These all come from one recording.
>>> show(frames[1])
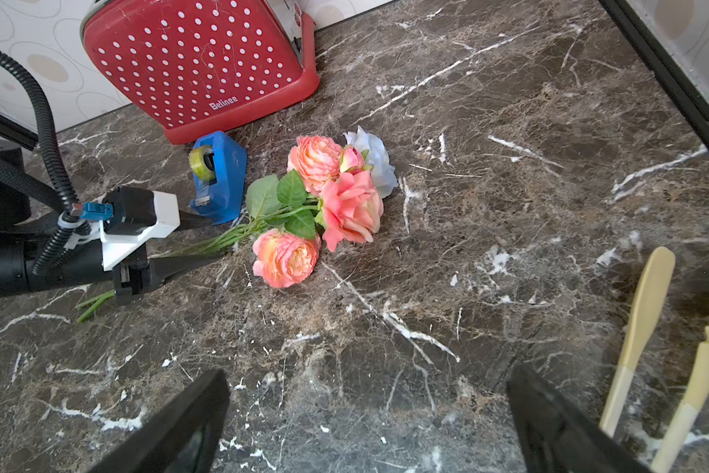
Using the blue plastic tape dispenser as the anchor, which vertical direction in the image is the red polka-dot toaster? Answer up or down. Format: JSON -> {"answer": "up"}
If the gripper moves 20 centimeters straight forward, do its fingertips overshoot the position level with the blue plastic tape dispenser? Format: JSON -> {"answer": false}
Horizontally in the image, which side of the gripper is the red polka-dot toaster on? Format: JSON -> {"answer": "left"}
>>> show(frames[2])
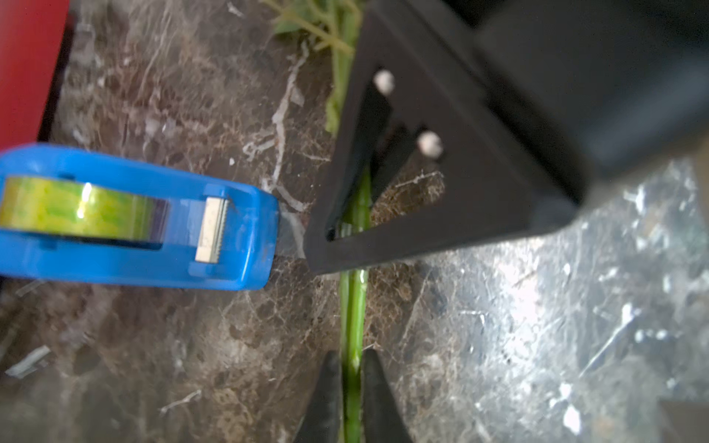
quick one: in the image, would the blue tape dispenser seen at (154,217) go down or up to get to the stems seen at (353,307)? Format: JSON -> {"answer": "down"}
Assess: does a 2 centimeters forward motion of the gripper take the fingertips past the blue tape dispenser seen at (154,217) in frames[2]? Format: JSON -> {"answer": false}
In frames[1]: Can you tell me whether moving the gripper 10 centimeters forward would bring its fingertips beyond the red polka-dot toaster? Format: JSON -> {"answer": false}
